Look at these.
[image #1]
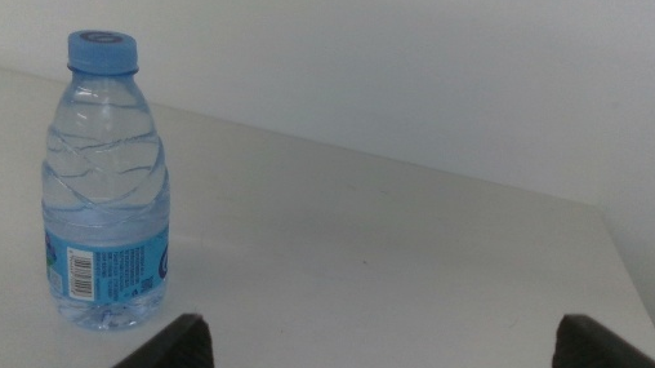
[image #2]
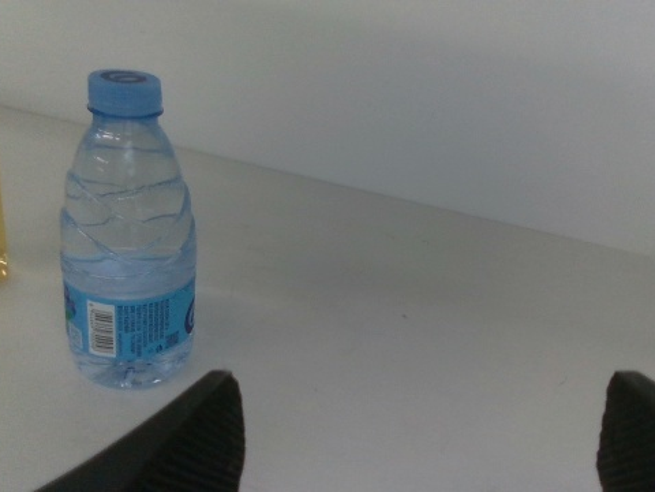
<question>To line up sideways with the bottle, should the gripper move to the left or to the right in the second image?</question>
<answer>left</answer>
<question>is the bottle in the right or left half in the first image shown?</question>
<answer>left</answer>
